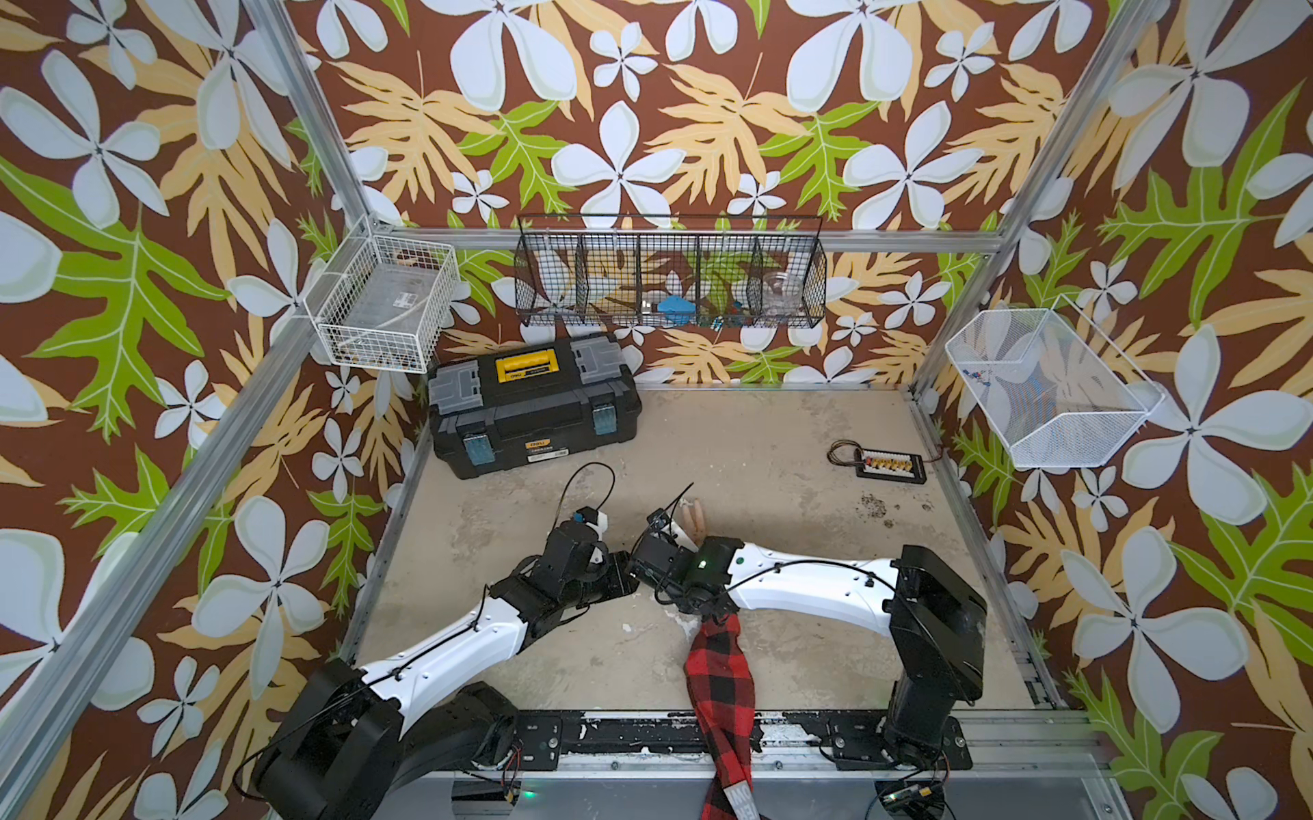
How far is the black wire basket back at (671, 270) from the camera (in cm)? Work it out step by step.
True span ≈ 21.2 cm
Endpoints: (671, 215), (671, 325)
Span in pixels = 325 - 215 = 110 px
Focal length ≈ 500 px
Distance from the camera = focal length · true span / span in pixels = 500 · 21.2 / 110 = 96.4 cm
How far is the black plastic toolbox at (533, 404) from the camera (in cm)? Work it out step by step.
True span ≈ 24.1 cm
Endpoints: (521, 347), (545, 460)
Span in pixels = √((545 - 521)² + (460 - 347)²) = 116 px
Distance from the camera = focal length · true span / span in pixels = 500 · 24.1 / 116 = 103.9 cm
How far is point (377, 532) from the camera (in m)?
1.016
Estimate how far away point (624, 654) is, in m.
0.844
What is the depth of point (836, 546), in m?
0.971
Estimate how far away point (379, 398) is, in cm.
100.3
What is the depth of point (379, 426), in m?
1.003
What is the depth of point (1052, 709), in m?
0.823
